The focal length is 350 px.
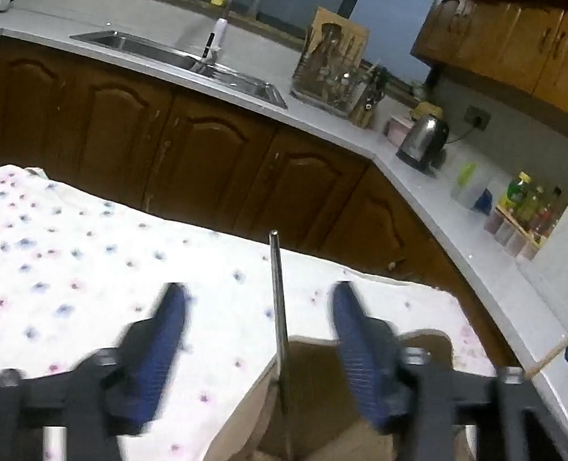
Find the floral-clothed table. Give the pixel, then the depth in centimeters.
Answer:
[17,267], 24.7 centimeters

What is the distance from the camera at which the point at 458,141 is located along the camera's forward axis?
5.036ft

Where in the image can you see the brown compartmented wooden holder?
(248, 453)

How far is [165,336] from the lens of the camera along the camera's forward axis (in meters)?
0.094

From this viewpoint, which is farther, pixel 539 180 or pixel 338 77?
pixel 338 77

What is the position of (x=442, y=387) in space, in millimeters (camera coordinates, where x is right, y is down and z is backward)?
(37, 37, -68)

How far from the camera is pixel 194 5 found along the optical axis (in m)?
1.257

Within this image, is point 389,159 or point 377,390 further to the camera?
point 389,159

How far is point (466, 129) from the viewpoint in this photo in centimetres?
149.7

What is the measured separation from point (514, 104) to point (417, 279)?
94.5 centimetres

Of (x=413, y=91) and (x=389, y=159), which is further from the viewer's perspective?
(x=413, y=91)

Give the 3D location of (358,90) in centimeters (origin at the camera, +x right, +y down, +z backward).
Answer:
(35.4, -64.0, -149.3)

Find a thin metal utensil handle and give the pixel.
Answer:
(278, 312)

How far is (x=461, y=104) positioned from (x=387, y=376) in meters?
1.872

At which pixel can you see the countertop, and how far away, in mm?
(424, 198), 960 mm

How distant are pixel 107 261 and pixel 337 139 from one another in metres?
0.966

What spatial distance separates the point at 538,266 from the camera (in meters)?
0.794

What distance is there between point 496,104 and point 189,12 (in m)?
1.471

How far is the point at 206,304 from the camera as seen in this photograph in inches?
12.95

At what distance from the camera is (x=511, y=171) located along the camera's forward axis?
119.5 cm

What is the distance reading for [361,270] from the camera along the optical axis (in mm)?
1100
